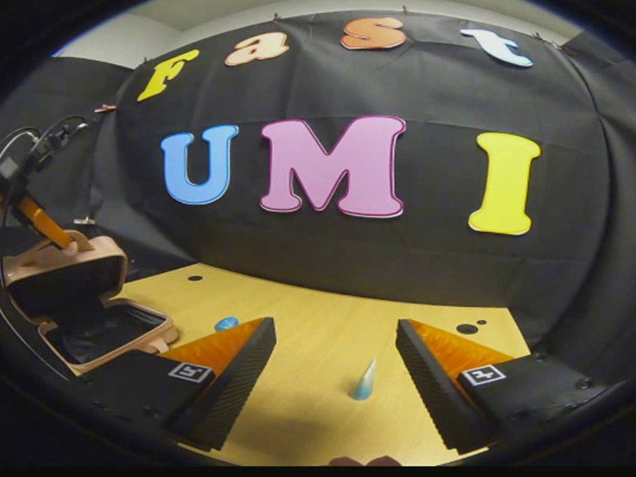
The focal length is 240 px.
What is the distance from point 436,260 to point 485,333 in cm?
26.1

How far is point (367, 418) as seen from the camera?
242 millimetres

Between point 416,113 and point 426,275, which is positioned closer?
point 416,113

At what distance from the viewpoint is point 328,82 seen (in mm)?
505

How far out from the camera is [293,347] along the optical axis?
44.5 centimetres

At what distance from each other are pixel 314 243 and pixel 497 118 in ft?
2.104

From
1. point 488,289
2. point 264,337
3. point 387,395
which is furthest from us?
point 488,289

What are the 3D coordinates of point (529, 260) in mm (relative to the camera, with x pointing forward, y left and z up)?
(453, -573, -66)

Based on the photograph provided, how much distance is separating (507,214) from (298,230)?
56.2 centimetres

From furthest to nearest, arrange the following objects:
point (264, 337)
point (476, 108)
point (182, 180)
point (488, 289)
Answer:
point (182, 180) > point (488, 289) > point (476, 108) > point (264, 337)

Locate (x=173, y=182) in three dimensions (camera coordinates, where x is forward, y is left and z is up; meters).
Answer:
(0.726, 0.526, 0.230)

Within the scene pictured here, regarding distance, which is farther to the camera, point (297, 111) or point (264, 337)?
point (297, 111)

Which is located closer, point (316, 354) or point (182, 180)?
point (316, 354)

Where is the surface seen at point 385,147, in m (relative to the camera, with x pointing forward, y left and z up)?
(0.516, -0.154, 0.245)

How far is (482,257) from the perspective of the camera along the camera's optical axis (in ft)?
1.670

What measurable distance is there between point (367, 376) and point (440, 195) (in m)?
0.462

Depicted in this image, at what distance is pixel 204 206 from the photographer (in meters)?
0.741

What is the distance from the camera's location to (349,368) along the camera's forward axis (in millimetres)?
378

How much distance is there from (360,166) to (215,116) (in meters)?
0.516

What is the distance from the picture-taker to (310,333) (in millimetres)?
499

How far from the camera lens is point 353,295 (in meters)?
0.686

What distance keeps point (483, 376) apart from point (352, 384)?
0.348 meters

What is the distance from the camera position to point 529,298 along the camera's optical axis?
1.557 feet
